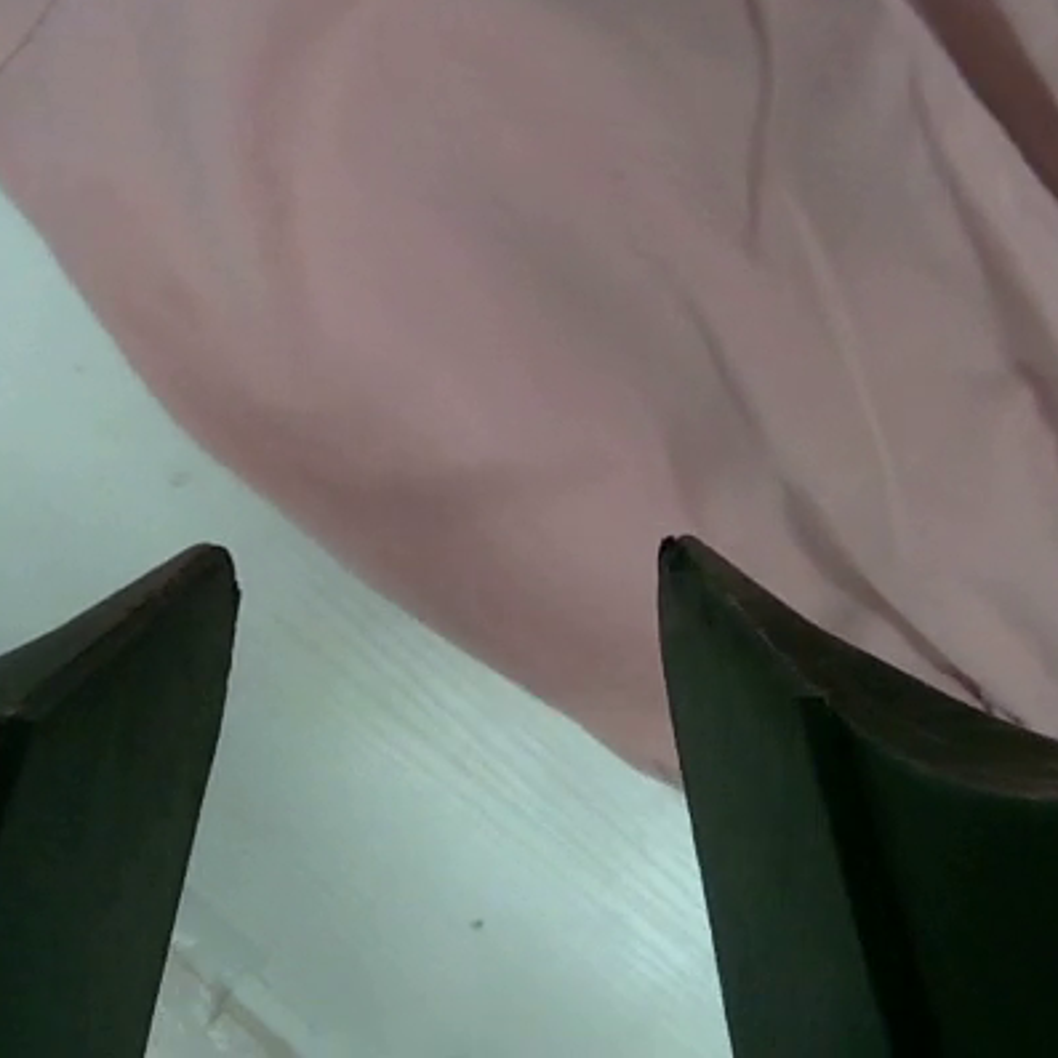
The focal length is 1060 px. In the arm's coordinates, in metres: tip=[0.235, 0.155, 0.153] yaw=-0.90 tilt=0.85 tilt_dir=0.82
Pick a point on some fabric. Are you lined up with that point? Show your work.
Fabric: at (800, 171)
Going straight down, the gripper lands at: (544, 484)
Offset right in the image ≈ 0.063 m
Offset up in the image ≈ 0.076 m
Image right, in the arm's axes = (cos(yaw), sin(yaw)) = (cos(-0.90), sin(-0.90)) = (0.622, -0.783)
Image up, in the arm's axes = (-sin(yaw), cos(yaw)) = (0.783, 0.622)
Move = offset right × image right + offset up × image up = 0.063 × (0.622, -0.783) + 0.076 × (0.783, 0.622) = (0.099, -0.002) m
Target = tip + move = (0.235, 0.155) + (0.099, -0.002) = (0.334, 0.153) m
Distance to move = √(0.099² + (-0.002)²) = 0.099 m
Lined up (within 0.02 m)? 0.099 ≥ 0.02, so no
